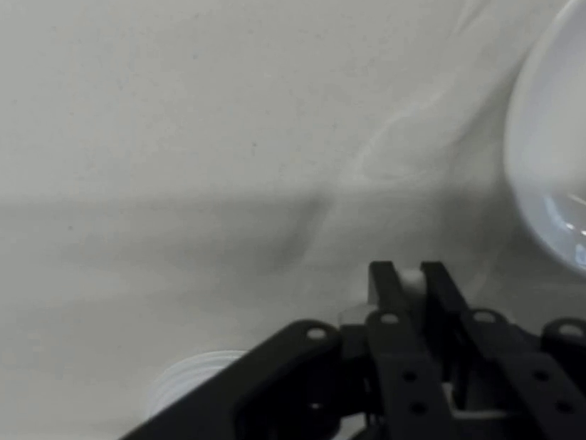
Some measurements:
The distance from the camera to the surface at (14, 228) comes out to 0.204 m.
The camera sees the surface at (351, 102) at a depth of 0.169 m.
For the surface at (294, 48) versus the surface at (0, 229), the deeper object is the surface at (0, 229).
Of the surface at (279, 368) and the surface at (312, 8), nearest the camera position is the surface at (279, 368).
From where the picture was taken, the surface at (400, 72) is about 0.163 m away.
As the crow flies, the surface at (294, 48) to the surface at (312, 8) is 0.013 m.
